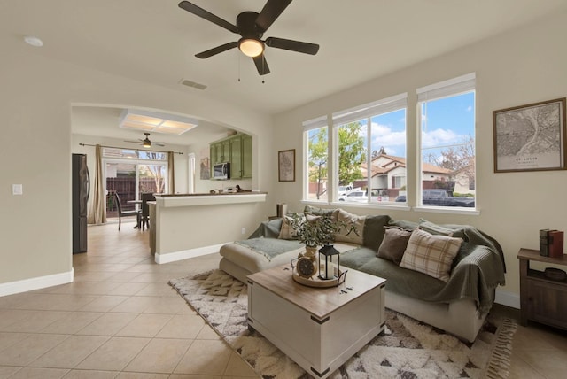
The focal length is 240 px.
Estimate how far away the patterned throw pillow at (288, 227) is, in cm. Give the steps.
Opposite edges: (287, 216), (287, 239)
Real span ≈ 35.8 cm
Apparent span = 239 - 216 = 23 px
Distance from the camera = focal length × real span / apparent span = 240 × 35.8 / 23 = 373.6 cm
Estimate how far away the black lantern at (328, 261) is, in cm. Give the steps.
Opposite edges: (328, 244), (329, 279)
Real span ≈ 28.2 cm
Apparent span = √((329 - 328)² + (279 - 244)²) = 35 px
Distance from the camera = focal length × real span / apparent span = 240 × 28.2 / 35 = 193.4 cm
